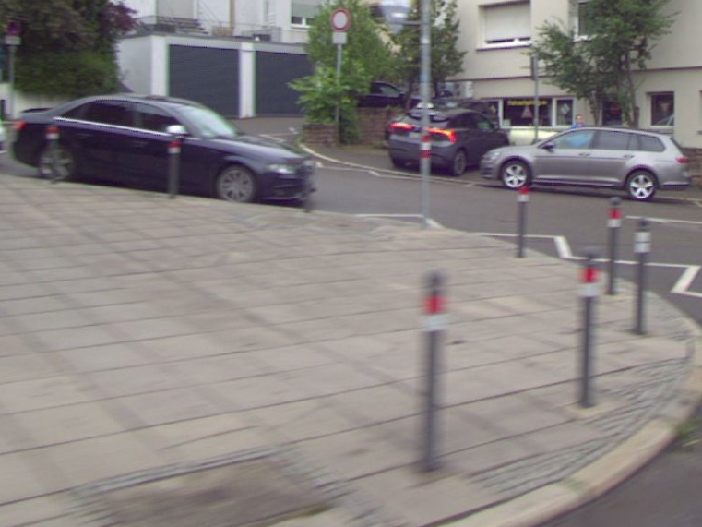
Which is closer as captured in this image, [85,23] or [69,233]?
[69,233]

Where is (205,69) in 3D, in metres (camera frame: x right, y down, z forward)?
(-5.18, -6.70, 33.06)

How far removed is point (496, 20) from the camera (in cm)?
2887

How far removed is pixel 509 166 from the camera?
62.1 feet

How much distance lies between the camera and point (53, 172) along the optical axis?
14.1 m

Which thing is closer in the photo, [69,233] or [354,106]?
[69,233]

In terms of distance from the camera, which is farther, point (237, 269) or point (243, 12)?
point (243, 12)

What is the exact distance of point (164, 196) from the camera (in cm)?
1271

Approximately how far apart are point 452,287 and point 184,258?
8.33 ft

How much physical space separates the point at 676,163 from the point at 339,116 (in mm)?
10555

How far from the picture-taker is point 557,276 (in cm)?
876

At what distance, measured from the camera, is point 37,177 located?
531 inches

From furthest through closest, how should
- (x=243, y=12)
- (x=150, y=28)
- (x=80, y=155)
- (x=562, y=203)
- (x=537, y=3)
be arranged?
(x=243, y=12), (x=150, y=28), (x=537, y=3), (x=562, y=203), (x=80, y=155)

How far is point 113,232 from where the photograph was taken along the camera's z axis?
9914 millimetres

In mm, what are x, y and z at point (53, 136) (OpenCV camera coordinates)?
(-4078, -1717, 13053)

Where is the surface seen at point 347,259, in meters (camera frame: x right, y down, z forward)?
(-0.02, -0.04, 8.90)

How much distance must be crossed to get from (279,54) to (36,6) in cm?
1070

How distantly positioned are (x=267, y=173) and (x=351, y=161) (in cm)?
919

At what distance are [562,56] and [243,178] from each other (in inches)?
516

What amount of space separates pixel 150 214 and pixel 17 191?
2119 mm

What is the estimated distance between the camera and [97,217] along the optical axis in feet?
35.8

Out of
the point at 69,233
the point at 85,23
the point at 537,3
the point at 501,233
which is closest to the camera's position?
the point at 69,233

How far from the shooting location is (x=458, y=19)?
2810cm
